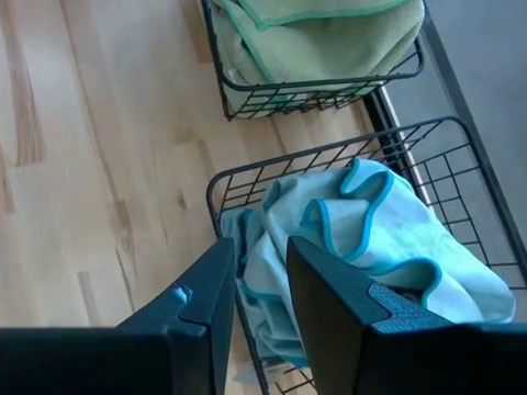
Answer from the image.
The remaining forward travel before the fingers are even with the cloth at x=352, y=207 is 0.199 m.
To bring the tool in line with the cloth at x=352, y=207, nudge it right.
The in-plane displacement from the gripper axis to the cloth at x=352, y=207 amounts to 0.094 m to the right and 0.065 m down.
